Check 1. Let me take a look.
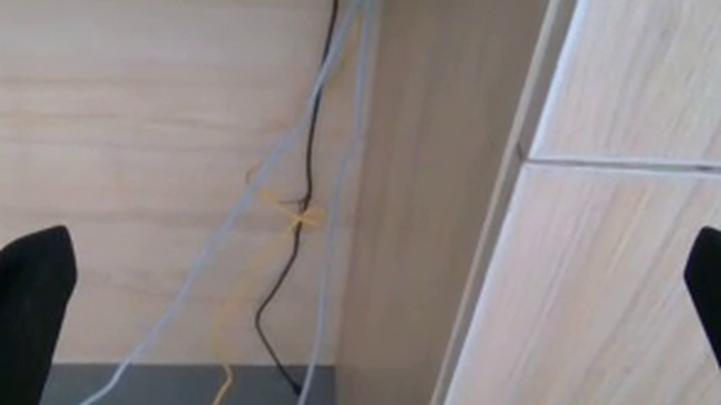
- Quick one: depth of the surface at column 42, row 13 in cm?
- 88.3 cm.
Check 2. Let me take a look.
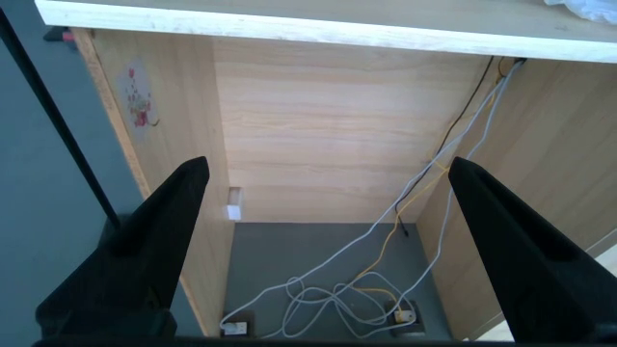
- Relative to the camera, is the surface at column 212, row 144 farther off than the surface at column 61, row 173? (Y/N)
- N.
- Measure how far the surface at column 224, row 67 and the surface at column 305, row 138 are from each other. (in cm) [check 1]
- 13.2 cm.
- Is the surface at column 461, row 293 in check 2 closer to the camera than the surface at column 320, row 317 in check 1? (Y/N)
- Y.
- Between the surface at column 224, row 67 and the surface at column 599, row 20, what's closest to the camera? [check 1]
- The surface at column 599, row 20.
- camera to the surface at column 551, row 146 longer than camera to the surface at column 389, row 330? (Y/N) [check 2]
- N.
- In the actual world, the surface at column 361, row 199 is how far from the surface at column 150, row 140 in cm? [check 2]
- 88.0 cm.
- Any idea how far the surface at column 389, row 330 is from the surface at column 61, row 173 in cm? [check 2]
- 132.5 cm.
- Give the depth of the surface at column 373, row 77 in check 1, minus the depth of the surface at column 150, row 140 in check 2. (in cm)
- 50.3 cm.
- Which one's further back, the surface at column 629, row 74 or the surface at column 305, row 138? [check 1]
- The surface at column 305, row 138.
